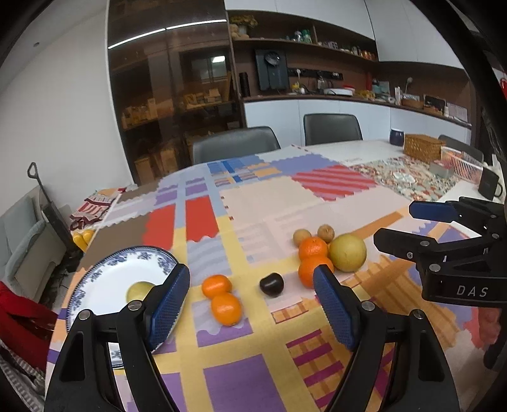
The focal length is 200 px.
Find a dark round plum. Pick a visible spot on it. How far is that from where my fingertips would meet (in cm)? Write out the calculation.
Where the fingertips would meet: at (251, 266), depth: about 13.1 cm
Dark round plum: at (272, 285), depth: about 20.5 cm
Ahead = object depth - fingertip depth = 20.5 - 13.1 = 7.4 cm
Right of the fingertips: about 2.3 cm
Down from the fingertips: about 4.2 cm
Straight-line distance = sqrt(ahead^2 + right^2 + down^2) = sqrt(7.4^2 + 2.3^2 + 4.2^2) = 8.8 cm
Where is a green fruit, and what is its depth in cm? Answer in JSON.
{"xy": [347, 249], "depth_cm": 20.7}
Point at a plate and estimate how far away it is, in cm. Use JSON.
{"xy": [101, 291], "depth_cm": 22.4}
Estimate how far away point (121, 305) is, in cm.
20.6
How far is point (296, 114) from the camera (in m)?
1.192
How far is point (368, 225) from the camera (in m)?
0.294
